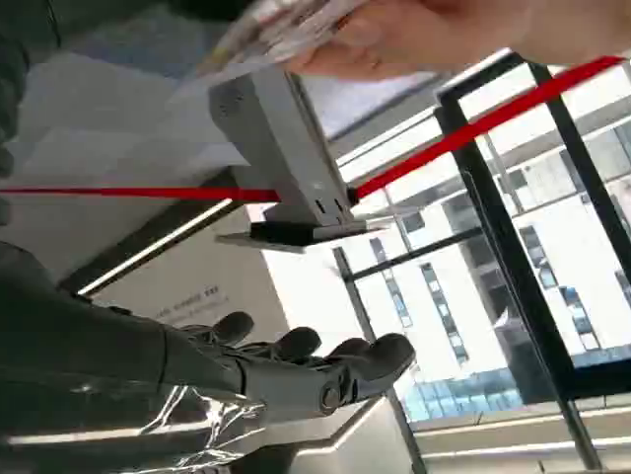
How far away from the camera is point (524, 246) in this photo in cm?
313.1

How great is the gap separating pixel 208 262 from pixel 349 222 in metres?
2.55

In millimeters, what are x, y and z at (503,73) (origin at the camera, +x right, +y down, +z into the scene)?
(1396, -1217, 3223)

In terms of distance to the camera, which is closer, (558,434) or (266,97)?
(266,97)

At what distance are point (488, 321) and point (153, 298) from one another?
2.93 metres

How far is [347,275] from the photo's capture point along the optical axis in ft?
13.25

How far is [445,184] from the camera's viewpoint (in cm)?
366.4

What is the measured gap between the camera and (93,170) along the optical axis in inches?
99.05

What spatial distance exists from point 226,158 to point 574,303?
2683 millimetres

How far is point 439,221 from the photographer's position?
3650 millimetres

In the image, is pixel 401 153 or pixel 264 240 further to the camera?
pixel 401 153

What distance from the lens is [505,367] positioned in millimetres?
3335

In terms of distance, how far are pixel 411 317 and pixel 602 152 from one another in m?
1.87

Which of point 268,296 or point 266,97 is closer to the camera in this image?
point 266,97

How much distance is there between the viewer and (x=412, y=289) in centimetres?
373.1

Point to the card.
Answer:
(275,30)

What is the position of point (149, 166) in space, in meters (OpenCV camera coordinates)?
(-1.091, -0.462, 2.755)

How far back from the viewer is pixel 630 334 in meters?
2.85
